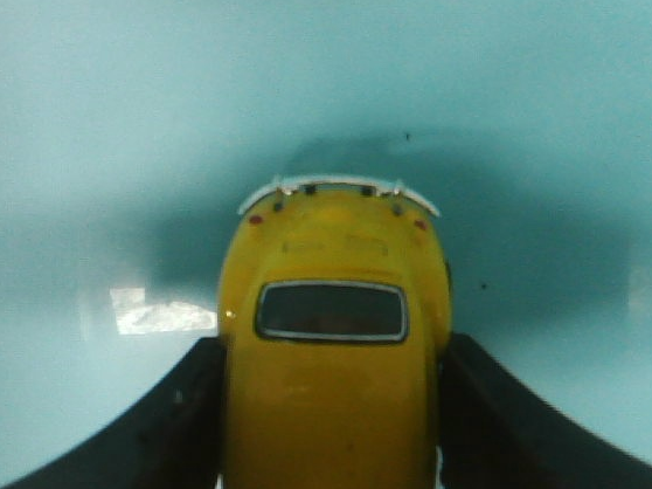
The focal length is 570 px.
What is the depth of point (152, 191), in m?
0.138
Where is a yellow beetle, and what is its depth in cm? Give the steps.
Pixel: (335, 304)
Edge pixels: (228, 361), (436, 361)
Apparent size = 436 - 228 = 208 px
True size ~ 3.9 cm
Depth = focal length * true size / apparent size = 570 * 3.9 / 208 = 10.7 cm
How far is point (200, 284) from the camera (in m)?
0.142
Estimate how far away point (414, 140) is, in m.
0.134
